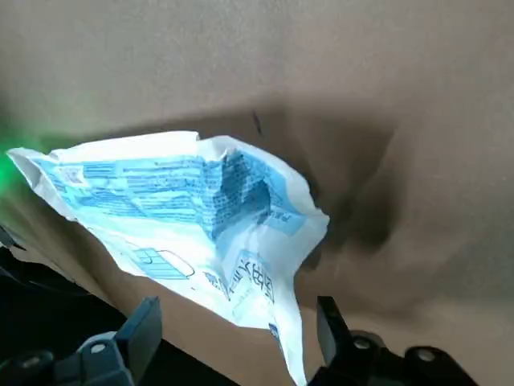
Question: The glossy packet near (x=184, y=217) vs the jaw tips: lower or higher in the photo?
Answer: higher

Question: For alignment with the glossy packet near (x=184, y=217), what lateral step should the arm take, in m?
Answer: 0.025 m left

